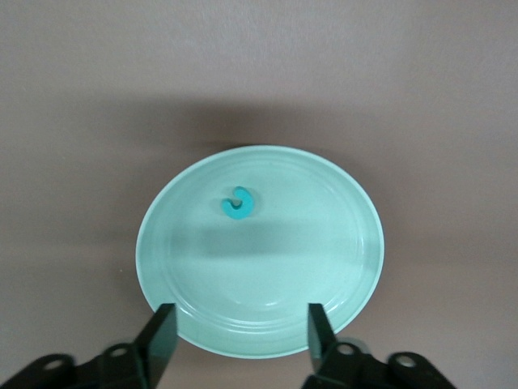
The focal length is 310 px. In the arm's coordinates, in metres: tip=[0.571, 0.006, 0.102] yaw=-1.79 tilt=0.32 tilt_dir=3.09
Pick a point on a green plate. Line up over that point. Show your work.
Green plate: at (241, 275)
Where the gripper would land: (241, 224)
Gap right in the picture: about -0.002 m
Gap up in the picture: about -0.050 m
Picture right, in the arm's axes = (cos(yaw), sin(yaw)) = (cos(-1.79), sin(-1.79)) = (-0.217, -0.976)
Picture up, in the arm's axes = (-sin(yaw), cos(yaw)) = (0.976, -0.217)
Move = gap right * picture right + gap up * picture up = -0.002 * (-0.217, -0.976) + (-0.050) * (0.976, -0.217) = (-0.048, 0.013) m
Goal = tip + move = (0.571, 0.006) + (-0.048, 0.013) = (0.523, 0.019) m
Distance to move = sqrt((-0.048)^2 + 0.013^2) = 0.050 m
Lined up before moving (within 0.02 m)? 0.050 >= 0.02, so no
